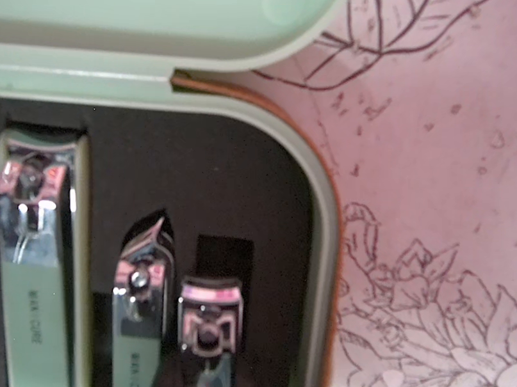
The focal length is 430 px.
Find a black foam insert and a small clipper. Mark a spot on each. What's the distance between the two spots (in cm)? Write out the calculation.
Black foam insert: pixel (201, 165), depth ≈ 8.8 cm
Small clipper: pixel (146, 261), depth ≈ 8.9 cm
Offset across the image ≈ 2.2 cm
Depth offset = 8.9 - 8.8 = 0.1 cm
Distance = √(offset across the image² + depth offset²) = √(2.2² + 0.1²) = 2.2 cm
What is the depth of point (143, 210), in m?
0.09
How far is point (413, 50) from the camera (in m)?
0.09
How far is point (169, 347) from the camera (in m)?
0.09
